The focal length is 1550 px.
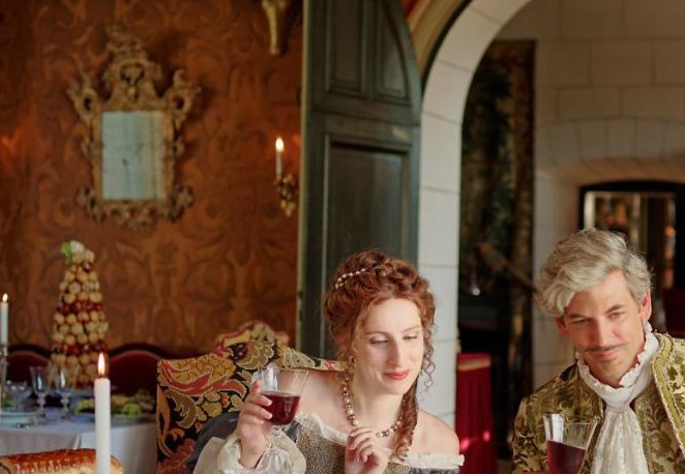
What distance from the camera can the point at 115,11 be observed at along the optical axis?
25.4 feet

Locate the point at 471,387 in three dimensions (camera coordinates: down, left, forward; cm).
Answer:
(75, -64, 766)

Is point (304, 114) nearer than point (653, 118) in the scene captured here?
Yes

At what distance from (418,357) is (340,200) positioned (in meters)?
3.58

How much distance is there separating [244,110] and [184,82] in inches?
13.3

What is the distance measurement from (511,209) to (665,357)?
8.38 meters

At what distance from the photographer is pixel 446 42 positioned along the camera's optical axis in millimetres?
7315

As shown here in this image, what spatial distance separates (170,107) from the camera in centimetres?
760

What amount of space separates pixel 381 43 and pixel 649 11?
14.9 feet

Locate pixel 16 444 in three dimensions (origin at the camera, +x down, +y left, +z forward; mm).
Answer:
(656, 1029, 4946)

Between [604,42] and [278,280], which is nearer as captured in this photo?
[278,280]

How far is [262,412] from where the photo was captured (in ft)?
8.64

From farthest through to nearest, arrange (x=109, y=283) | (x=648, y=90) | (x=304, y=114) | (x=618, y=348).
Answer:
(x=648, y=90) > (x=109, y=283) > (x=304, y=114) > (x=618, y=348)

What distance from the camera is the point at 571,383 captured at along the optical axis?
123 inches

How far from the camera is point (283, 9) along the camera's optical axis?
733cm

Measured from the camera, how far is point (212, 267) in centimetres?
754

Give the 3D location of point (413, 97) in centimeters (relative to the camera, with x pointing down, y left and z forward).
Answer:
(-64, -32, 708)

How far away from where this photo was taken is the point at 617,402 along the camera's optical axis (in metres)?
3.01

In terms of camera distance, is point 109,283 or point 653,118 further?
point 653,118

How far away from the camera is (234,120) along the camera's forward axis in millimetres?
7499

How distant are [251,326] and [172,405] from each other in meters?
1.72

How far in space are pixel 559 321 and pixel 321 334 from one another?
3.43 m

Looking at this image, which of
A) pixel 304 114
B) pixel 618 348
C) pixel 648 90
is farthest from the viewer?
pixel 648 90
